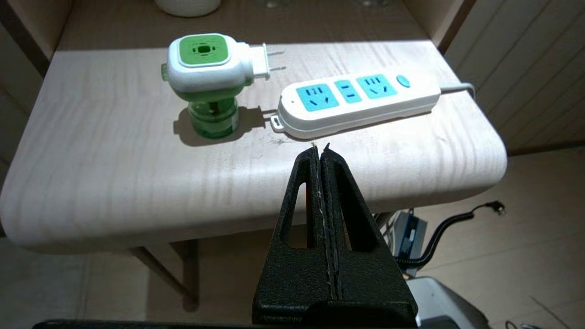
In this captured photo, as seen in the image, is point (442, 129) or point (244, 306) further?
point (244, 306)

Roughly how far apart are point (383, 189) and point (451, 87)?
0.541 feet

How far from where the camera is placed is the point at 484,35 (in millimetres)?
671

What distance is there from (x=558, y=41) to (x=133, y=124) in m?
0.950

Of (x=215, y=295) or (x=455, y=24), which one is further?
(x=215, y=295)

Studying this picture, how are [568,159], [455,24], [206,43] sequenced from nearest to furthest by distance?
[206,43]
[455,24]
[568,159]

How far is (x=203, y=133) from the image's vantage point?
0.274m

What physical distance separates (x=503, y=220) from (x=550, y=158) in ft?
1.357

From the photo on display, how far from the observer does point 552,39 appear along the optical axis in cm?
71.1

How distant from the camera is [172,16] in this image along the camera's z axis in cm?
38.1

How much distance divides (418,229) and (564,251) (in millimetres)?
569

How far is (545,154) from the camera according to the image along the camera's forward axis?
1252 mm

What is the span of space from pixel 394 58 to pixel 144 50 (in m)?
0.299

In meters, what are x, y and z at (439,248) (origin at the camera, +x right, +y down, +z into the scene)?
(0.510, 0.280, 1.030)

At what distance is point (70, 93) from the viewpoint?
297 mm

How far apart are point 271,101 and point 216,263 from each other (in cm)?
71.8

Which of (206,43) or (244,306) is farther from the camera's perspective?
(244,306)

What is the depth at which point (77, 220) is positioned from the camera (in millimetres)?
237

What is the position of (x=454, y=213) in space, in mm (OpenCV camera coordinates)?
(601, 169, 1100)

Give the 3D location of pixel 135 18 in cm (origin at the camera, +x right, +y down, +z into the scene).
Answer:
(-19.8, -18.8, 37.1)

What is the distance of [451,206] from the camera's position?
111.6 cm

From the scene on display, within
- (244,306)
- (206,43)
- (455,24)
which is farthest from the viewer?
(244,306)

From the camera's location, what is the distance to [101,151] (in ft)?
0.848
